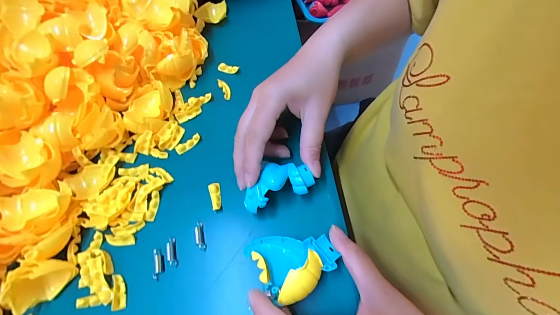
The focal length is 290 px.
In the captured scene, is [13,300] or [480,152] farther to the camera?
[13,300]

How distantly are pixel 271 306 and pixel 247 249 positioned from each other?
0.200ft

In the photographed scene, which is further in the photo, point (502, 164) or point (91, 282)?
point (91, 282)

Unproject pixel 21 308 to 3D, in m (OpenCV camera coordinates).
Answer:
(-0.219, 0.128, 0.242)

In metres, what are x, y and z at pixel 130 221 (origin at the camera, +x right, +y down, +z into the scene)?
(-0.148, 0.064, 0.284)

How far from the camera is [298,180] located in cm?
26.0

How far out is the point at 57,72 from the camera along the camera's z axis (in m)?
0.284

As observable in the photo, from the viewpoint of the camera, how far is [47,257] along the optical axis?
0.838ft

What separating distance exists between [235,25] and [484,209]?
0.370m

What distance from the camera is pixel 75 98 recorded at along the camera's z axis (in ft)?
1.010

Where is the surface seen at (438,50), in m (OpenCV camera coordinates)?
(0.112, -0.076, 0.203)

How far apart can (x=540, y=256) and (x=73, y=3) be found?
1.514 ft

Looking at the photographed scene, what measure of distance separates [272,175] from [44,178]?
0.716ft

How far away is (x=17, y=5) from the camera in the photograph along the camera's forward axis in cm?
29.5

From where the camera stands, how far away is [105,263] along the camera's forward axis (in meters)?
0.265

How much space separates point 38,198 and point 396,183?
34.1cm

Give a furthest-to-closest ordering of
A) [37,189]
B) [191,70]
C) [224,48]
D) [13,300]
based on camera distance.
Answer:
[224,48], [191,70], [37,189], [13,300]

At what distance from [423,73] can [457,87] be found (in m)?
0.030

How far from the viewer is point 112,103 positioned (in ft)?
1.038

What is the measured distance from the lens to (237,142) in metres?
0.270

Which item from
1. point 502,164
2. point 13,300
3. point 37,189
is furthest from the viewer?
point 37,189

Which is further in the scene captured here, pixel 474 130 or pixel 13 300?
pixel 13 300

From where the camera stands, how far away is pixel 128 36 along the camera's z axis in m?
0.317
